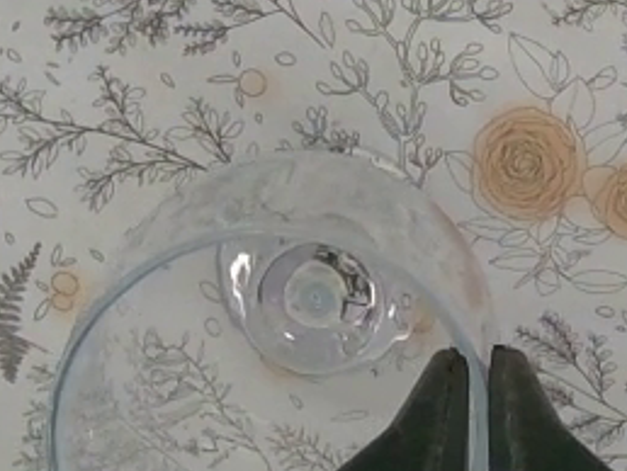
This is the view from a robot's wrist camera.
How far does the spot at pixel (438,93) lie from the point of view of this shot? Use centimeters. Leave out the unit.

32.4

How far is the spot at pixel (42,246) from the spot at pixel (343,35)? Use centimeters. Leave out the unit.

12.4

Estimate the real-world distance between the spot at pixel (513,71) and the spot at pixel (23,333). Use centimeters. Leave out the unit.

19.0

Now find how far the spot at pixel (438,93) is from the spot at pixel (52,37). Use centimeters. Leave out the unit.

12.8

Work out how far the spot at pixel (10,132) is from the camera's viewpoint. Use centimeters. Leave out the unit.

33.9

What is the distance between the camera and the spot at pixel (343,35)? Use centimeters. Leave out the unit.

32.5

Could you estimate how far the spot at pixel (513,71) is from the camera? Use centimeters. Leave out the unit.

32.1

